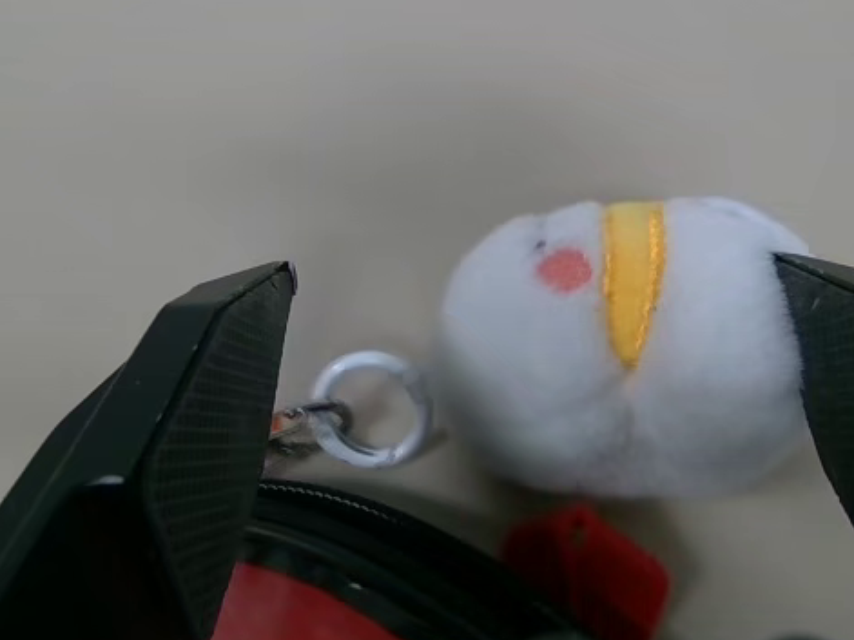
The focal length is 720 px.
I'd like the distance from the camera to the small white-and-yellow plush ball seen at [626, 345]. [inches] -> approximately 3.7in
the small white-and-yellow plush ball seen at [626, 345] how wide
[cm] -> approximately 4.7cm
